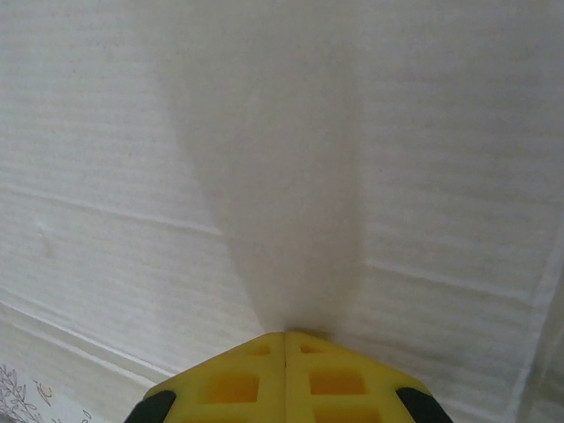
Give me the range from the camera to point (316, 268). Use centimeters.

Approximately 8.8 cm

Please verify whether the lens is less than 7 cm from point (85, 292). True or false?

False

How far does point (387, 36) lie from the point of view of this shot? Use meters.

Approximately 0.071 m

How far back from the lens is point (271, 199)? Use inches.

Approximately 3.5 in

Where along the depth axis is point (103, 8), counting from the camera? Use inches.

Approximately 3.9 in

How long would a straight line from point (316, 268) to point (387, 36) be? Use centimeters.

Approximately 5.3 cm

